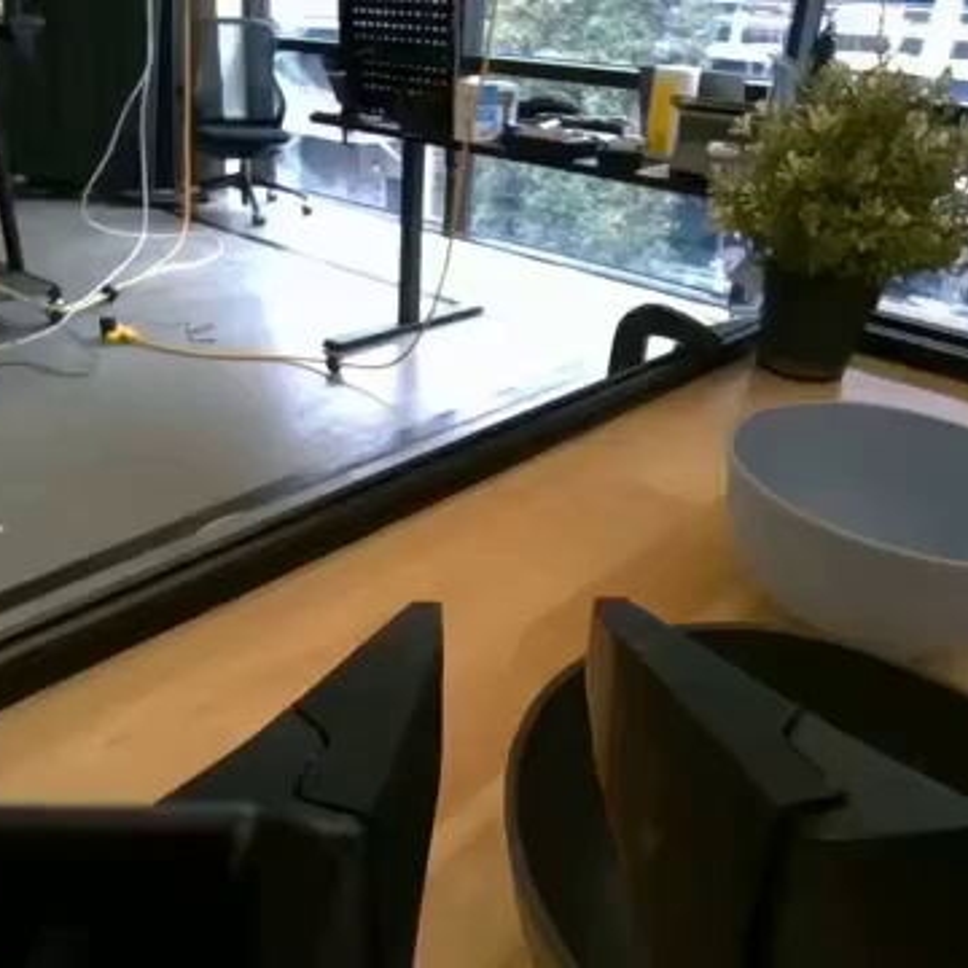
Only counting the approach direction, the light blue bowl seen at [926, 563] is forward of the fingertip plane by 188 mm.
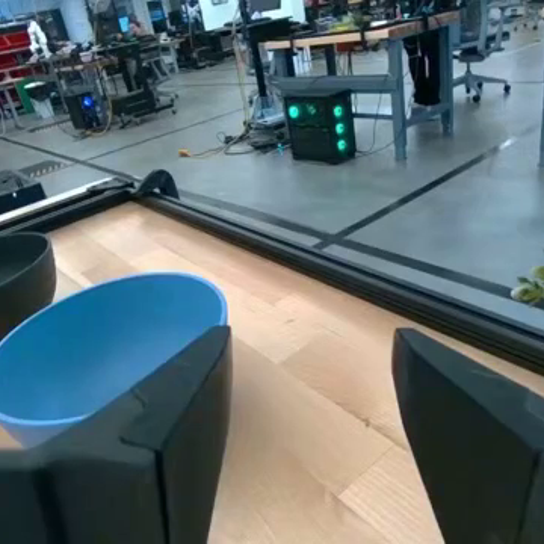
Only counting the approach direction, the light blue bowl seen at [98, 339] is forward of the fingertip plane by 215 mm.
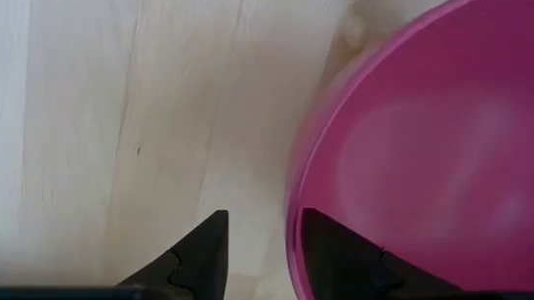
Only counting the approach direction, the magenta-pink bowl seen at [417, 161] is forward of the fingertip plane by 57 mm.
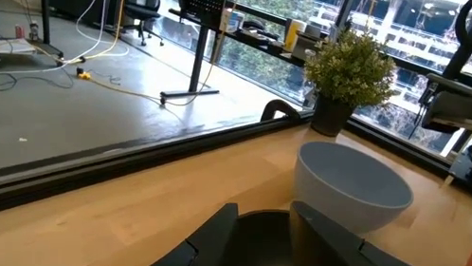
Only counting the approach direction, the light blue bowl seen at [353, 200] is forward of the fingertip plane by 202 mm.
